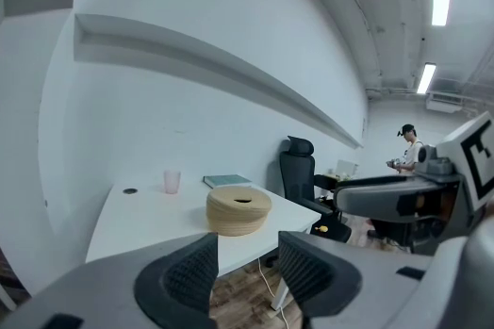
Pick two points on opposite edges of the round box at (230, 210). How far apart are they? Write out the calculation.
Physical span ≈ 19.7 cm
Edges: (205, 210), (270, 210)
Apparent span = 270 − 205 = 65 px
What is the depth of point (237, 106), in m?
0.899
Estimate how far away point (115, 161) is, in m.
0.532
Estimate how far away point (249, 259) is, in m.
0.312
